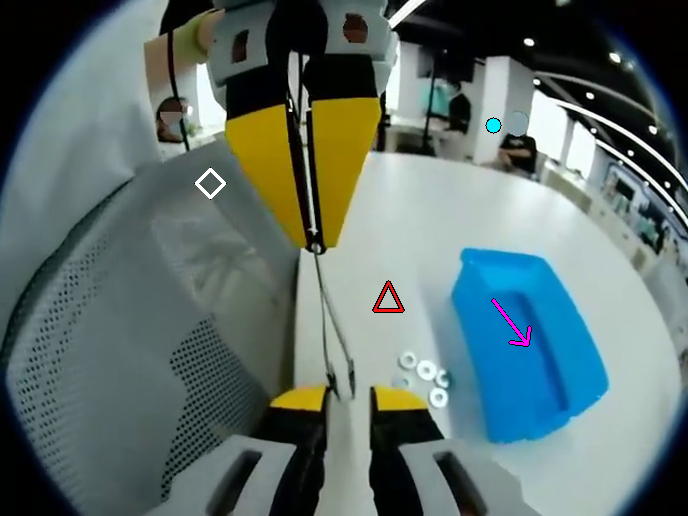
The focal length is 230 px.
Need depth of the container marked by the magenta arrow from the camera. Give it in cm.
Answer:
16.9cm
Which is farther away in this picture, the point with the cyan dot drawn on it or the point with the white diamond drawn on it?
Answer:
the point with the cyan dot drawn on it
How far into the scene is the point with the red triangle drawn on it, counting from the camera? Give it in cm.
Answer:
21.9cm
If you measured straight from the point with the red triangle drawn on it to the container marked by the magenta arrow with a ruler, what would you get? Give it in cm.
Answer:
15.8cm
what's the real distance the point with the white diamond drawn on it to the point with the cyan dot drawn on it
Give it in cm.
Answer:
433.1cm
